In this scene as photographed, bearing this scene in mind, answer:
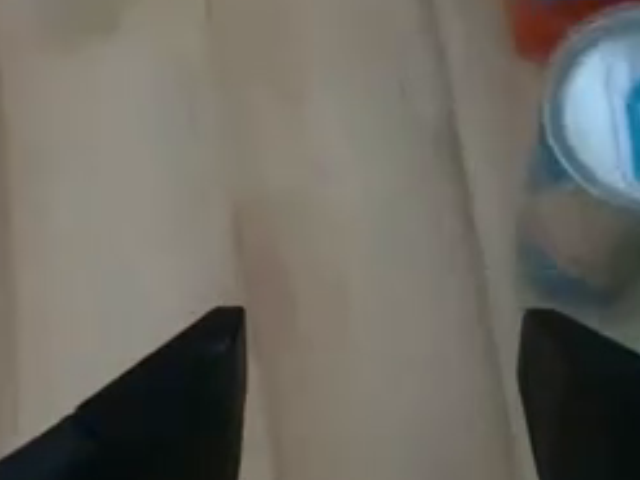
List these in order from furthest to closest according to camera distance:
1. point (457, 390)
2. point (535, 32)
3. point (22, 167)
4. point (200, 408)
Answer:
point (22, 167) > point (457, 390) > point (535, 32) > point (200, 408)

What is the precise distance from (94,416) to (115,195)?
0.34 metres

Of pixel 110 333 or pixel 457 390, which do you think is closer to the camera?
pixel 457 390

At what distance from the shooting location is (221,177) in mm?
395

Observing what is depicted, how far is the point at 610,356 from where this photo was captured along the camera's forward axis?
8.9cm

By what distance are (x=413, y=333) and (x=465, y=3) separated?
140 millimetres

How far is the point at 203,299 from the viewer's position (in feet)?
1.25

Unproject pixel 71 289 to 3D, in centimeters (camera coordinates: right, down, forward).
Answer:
(-11.7, 2.3, 39.5)

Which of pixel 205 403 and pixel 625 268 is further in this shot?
pixel 625 268

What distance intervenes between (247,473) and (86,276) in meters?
0.12

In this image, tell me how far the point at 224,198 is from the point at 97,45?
112mm

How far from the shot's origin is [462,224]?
0.37m

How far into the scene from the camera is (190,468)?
7.6 cm

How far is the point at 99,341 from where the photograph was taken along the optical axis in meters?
0.39

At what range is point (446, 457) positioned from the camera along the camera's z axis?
1.136 ft

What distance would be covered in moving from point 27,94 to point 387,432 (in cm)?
24.7

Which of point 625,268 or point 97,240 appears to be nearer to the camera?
point 625,268

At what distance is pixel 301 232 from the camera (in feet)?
1.25

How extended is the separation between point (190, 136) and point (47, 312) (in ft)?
0.35

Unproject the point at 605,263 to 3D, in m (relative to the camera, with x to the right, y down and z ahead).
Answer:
(0.074, 0.006, 0.219)

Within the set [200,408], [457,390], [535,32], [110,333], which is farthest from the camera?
[110,333]

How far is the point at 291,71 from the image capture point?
40.3cm

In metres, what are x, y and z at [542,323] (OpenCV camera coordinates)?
(0.027, 0.010, 0.102)
